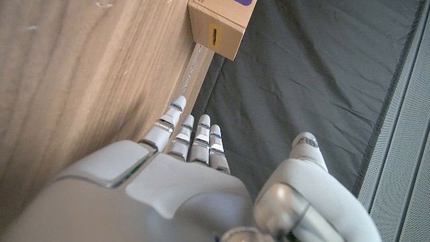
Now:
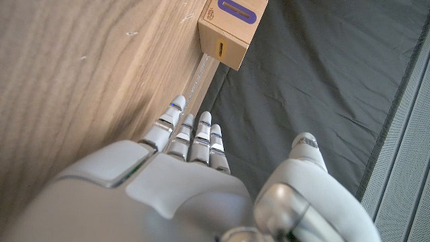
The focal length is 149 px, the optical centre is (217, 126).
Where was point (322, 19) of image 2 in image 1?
[316, 8]
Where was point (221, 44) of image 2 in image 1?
[214, 30]
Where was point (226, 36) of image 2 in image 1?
[219, 20]
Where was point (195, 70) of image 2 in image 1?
[187, 62]
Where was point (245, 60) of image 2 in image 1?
[240, 51]
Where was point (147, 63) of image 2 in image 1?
[129, 47]
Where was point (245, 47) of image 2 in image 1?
[241, 31]
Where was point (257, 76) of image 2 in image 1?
[252, 69]
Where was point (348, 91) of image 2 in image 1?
[344, 80]
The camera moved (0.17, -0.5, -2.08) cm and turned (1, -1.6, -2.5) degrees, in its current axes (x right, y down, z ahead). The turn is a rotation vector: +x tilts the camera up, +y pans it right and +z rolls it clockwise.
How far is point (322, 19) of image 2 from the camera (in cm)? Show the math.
Match in image 1: (316, 8)
Lens distortion: small, but non-square pixels can throw off triangulation
Depth by eye ~ 72.0 cm
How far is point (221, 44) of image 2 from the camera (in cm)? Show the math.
Match in image 1: (214, 30)
Lens distortion: small, but non-square pixels can throw off triangulation
Depth by eye ~ 26.4 cm
